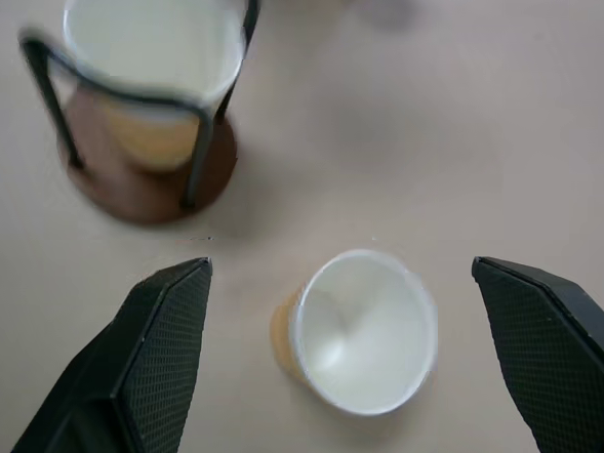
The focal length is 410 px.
The camera sees the surface at (x=154, y=417) at a depth of 66 millimeters.
Between the surface at (x=32, y=160) and the surface at (x=601, y=386), the nearer to the camera turns out to be the surface at (x=601, y=386).
In the real scene, the surface at (x=601, y=386) and the surface at (x=162, y=346) are separated by 71 millimeters, point to point.
The surface at (x=32, y=160) and the surface at (x=63, y=205) are 33 millimeters apart.
Of the surface at (x=63, y=205) and the surface at (x=358, y=410), the camera is farther from the surface at (x=63, y=205).
The z-distance from the camera to the surface at (x=162, y=346) is 71 millimeters.
As the crow flies, the surface at (x=154, y=417) to the surface at (x=358, y=410) is 147 millimeters.
